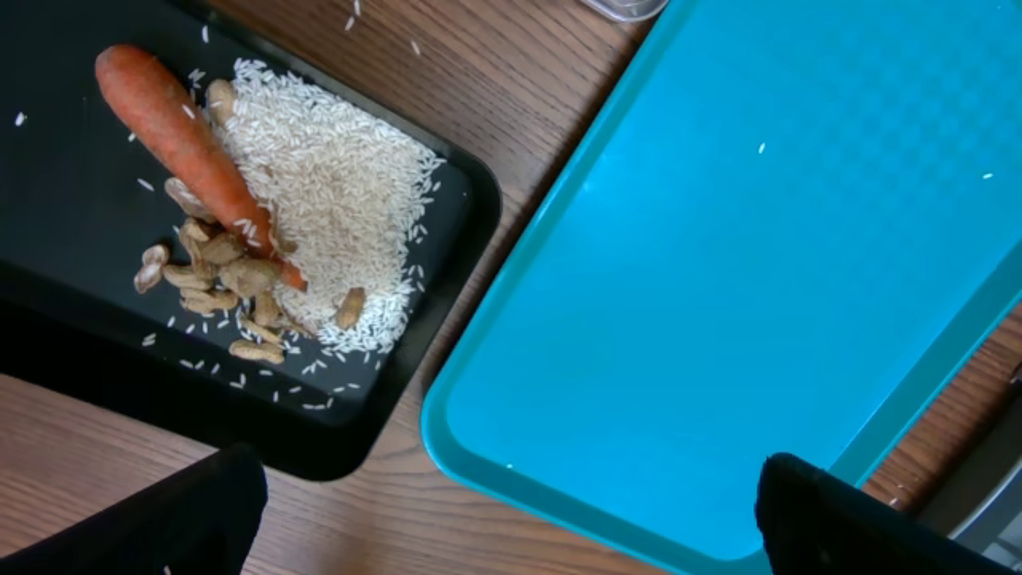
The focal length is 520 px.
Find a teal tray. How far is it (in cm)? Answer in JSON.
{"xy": [757, 285], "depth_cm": 31.4}
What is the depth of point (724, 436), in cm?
34.6
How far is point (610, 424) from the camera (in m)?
0.330
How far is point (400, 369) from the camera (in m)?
0.286
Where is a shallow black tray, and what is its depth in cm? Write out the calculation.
Location: (83, 218)
Endpoints: (142, 419), (272, 45)
Apparent size = √((272 - 142)² + (419 - 45)²) = 396 px
True size ≈ 18.7 cm
Depth = focal length × true size / apparent size = 520 × 18.7 / 396 = 24.6 cm
